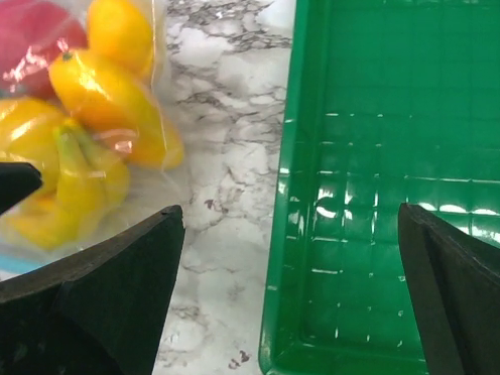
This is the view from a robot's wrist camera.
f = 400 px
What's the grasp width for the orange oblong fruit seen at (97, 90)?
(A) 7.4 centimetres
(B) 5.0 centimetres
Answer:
(B) 5.0 centimetres
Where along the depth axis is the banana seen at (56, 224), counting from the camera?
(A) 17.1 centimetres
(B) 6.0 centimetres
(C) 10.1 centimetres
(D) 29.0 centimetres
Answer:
(D) 29.0 centimetres
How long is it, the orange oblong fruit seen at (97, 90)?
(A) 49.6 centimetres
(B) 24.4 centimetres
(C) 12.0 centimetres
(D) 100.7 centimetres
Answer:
(C) 12.0 centimetres
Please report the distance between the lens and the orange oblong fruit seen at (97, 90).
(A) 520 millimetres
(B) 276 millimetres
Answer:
(B) 276 millimetres
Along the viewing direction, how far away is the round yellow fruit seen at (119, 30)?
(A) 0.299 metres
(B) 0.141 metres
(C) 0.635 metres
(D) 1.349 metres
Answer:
(A) 0.299 metres
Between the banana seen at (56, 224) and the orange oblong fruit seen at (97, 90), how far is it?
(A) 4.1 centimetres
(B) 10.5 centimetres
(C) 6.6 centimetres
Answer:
(B) 10.5 centimetres
